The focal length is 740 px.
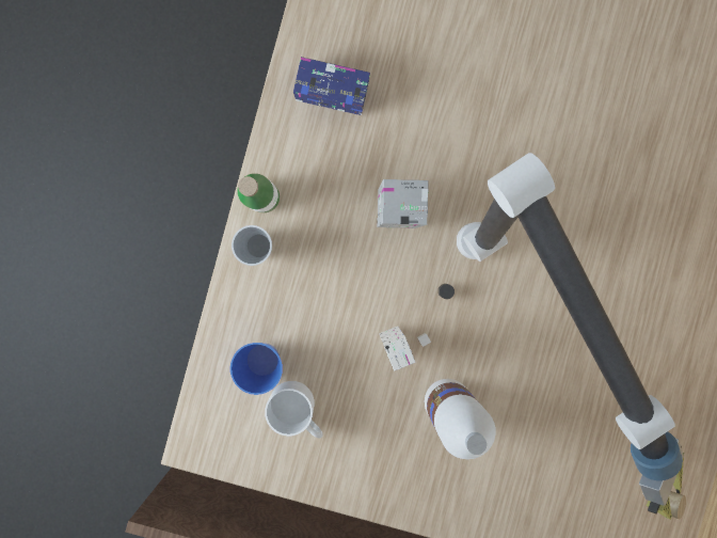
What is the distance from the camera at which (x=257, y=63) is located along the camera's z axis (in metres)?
2.129

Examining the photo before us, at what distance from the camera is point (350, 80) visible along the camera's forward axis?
130.5cm

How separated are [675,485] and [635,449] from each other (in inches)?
6.50

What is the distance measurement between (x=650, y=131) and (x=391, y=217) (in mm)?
564

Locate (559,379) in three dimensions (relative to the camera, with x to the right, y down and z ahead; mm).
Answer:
(381, 210, 1401)

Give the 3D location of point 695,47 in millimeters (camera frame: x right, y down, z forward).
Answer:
(632, -416, 1391)

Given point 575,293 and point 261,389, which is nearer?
point 575,293

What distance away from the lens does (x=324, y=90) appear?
4.279 feet

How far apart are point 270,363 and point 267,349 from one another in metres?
0.027

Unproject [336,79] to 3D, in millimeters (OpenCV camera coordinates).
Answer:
(-39, -336, 1304)

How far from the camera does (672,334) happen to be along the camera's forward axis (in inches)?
55.24

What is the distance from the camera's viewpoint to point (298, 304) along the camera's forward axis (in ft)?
4.556

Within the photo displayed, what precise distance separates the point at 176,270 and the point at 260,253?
83.4 centimetres

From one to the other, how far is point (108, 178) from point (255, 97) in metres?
0.489

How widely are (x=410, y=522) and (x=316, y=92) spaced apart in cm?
82.1

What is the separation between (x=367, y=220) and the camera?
1.387 metres

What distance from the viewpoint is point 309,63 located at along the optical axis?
4.274ft

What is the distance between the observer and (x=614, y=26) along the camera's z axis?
4.550 feet

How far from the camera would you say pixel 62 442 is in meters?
2.145
